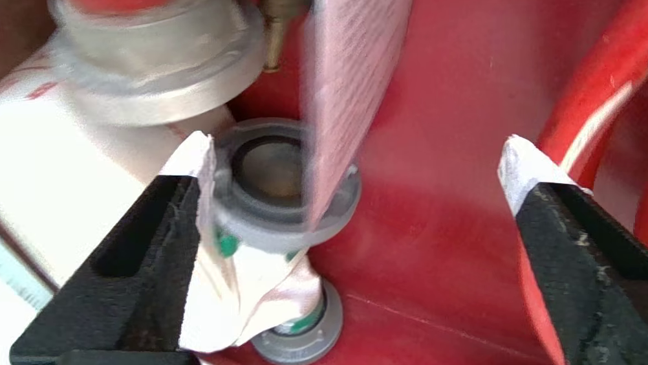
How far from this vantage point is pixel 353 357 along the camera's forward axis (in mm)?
458

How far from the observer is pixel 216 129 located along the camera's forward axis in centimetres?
28.0

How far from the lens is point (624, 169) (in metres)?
0.248

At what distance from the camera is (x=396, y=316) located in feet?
1.569

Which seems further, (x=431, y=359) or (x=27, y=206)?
(x=431, y=359)

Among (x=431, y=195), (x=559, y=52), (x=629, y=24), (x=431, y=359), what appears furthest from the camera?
(x=431, y=359)

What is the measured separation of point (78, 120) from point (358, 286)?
0.338 metres

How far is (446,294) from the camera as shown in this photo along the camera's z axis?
0.424m

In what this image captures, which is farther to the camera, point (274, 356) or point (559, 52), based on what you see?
point (274, 356)

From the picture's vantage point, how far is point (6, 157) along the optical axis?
23.3 cm

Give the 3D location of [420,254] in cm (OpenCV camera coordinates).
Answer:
(9.0, 6.6, 39.1)

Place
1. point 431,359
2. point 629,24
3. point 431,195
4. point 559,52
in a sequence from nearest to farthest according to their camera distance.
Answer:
1. point 629,24
2. point 559,52
3. point 431,195
4. point 431,359

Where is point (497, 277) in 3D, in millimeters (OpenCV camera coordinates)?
(156, 85, 375)

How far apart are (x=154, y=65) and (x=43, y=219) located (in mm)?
184

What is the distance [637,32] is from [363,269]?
0.342 metres

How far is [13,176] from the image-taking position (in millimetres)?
249

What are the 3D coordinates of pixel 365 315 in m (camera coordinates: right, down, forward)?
(0.048, 0.150, 0.480)

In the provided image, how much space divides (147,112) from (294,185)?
0.374 feet

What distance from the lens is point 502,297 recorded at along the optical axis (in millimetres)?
393

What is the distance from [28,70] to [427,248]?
32.8 cm

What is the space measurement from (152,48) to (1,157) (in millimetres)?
138

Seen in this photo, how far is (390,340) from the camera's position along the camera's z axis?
1.530 ft
